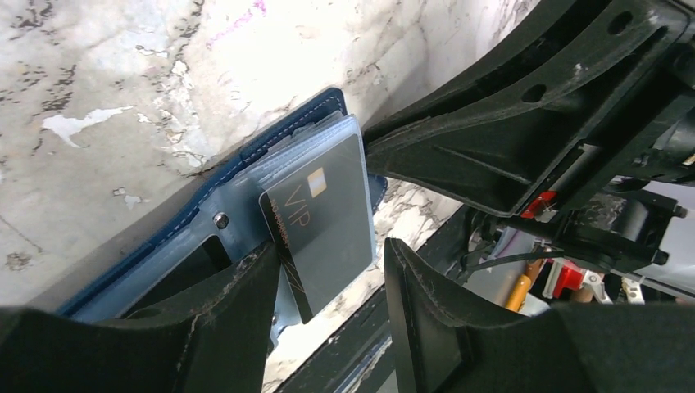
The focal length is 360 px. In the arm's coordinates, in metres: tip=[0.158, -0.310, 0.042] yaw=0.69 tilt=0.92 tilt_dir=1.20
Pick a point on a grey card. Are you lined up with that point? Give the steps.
Grey card: at (324, 213)
Where the gripper would land if lowered straight down: (313, 235)
Gap right in the image ≈ 0.006 m
Gap up in the image ≈ 0.008 m
Image right, in the arm's axes = (cos(yaw), sin(yaw)) = (cos(0.69), sin(0.69)) = (0.771, 0.637)
Image up, in the arm's axes = (-sin(yaw), cos(yaw)) = (-0.637, 0.771)
Move = gap right × image right + gap up × image up = 0.006 × (0.771, 0.637) + 0.008 × (-0.637, 0.771) = (0.000, 0.010) m
Target = tip + move = (0.158, -0.310) + (0.000, 0.010) = (0.158, -0.300) m
Distance to move = √(0.000² + 0.010²) = 0.010 m
Lined up (within 0.02 m)? 0.010 < 0.02, so yes
